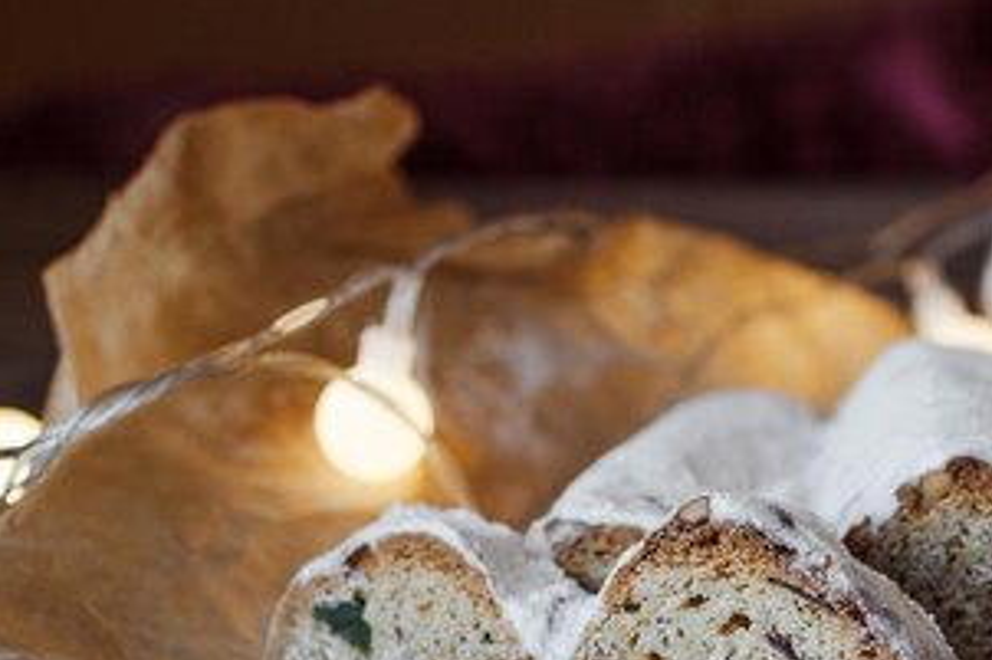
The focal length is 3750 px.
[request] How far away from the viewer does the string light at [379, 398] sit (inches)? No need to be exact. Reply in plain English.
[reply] The string light at [379, 398] is at a depth of 25 inches.
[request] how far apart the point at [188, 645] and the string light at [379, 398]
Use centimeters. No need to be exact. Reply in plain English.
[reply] As the crow flies, the point at [188, 645] to the string light at [379, 398] is 7 centimeters.
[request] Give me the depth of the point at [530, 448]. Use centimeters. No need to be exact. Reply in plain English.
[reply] The camera is separated from the point at [530, 448] by 69 centimeters.
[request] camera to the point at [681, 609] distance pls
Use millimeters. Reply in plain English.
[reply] The camera sees the point at [681, 609] at a depth of 527 millimeters.
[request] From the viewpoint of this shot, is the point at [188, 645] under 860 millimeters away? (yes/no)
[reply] yes
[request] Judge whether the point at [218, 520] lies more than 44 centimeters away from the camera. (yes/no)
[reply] yes
